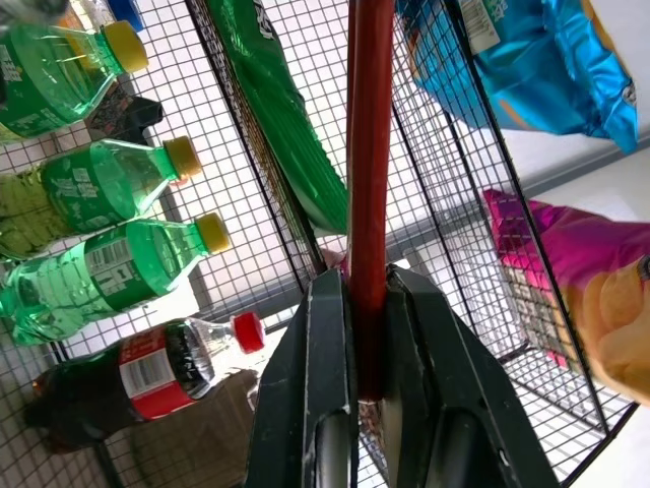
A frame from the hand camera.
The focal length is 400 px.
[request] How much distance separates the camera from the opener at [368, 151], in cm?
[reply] 7.6 centimeters
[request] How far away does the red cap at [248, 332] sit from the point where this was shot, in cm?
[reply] 28.1 centimeters
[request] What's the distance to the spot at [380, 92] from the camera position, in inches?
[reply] 2.9 inches
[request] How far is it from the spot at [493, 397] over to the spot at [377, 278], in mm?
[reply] 28 millimeters
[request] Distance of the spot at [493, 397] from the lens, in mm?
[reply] 61 millimeters
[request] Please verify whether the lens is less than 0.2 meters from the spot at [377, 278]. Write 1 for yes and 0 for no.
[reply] 1
